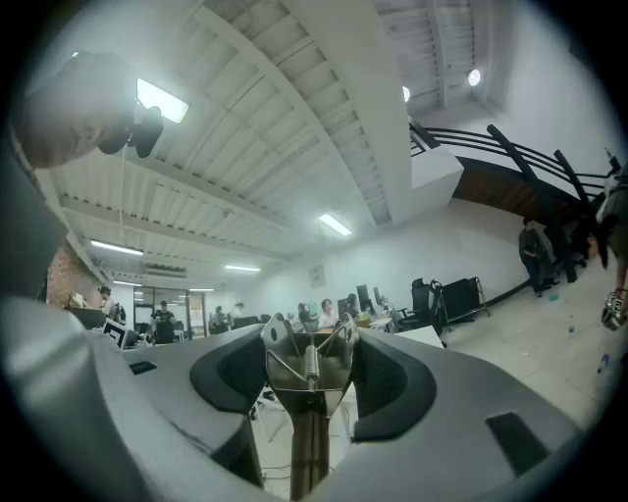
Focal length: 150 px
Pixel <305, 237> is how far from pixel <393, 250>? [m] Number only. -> 2.639
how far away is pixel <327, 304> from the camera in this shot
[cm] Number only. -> 306.0
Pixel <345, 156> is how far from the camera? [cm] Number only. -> 217.8
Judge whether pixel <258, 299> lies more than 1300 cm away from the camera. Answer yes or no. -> no
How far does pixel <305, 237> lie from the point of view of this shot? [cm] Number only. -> 424.6
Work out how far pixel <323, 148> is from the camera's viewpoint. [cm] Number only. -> 198.6
